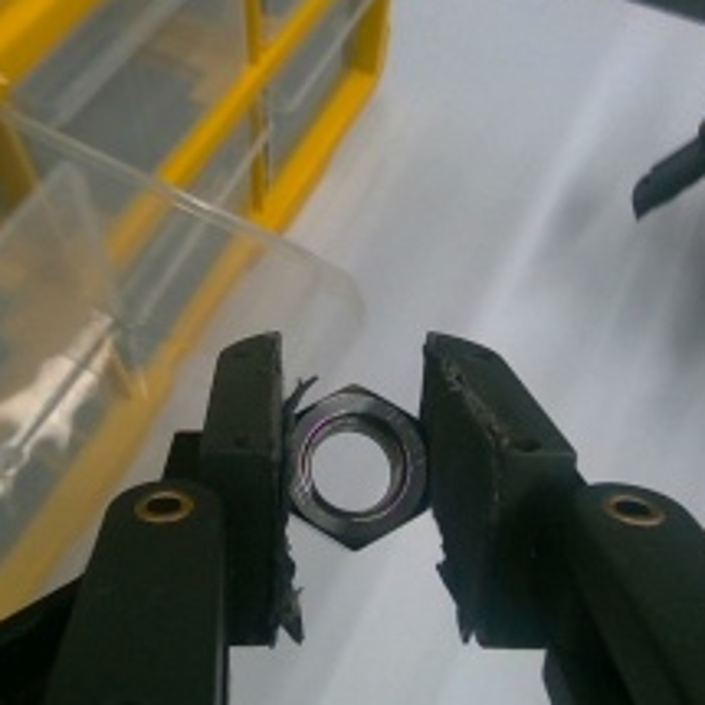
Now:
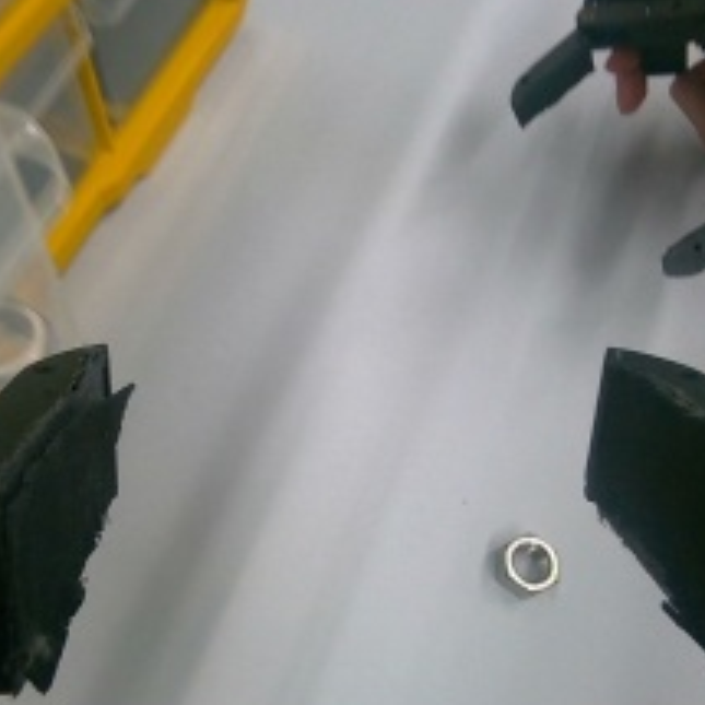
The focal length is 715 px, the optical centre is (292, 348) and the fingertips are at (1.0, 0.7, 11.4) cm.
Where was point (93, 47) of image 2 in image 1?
[272, 133]
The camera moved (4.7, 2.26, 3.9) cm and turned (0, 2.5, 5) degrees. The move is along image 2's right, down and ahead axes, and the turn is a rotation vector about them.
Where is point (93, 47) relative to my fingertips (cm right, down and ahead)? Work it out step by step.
Same point in image 1: (272, 133)
Lens distortion: small
Without the rotation = (272, 133) rotated by (0, -2.5, -5) degrees = (222, 136)
Disparity in x = 222 - 93 = 129 px
Pixels from centre = 222 - 292 = -70 px
Depth = (focal length · move right - pixels from centre · move ahead) / disparity = (715 · 4.7 - (-70) · 3.9) / 129 = (3360.5 - (-273)) / 129 = 3633.5 / 129 = 28.2 cm
Right of the camera = (x - centre x) · depth / focal length = (93 - 292) · 28.2 / 715 = -7.8 cm
Down from the camera = (y - centre y) · depth / focal length = (47 - 348) · 28.2 / 715 = -11.9 cm
From the fingertips = (right, down, depth) - fingertips = (-7.8, -11.9, 28.2) - (1.0, 0.7, 11.4) = (-8.8, -12.6, 16.8) cm
Between the fingers? no
